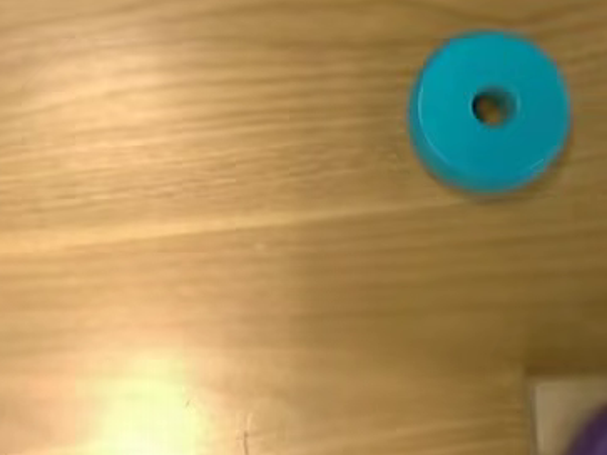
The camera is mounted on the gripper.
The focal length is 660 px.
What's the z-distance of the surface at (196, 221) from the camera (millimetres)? Estimated at 266 millimetres.
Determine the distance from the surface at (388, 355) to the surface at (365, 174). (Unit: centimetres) They're about 7.3 centimetres apart.
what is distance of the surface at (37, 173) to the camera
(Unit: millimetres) About 269 millimetres from the camera.
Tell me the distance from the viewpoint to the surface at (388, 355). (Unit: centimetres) 26.0 centimetres, roughly.
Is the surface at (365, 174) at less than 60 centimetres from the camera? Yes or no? Yes.
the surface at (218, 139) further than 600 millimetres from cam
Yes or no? No.
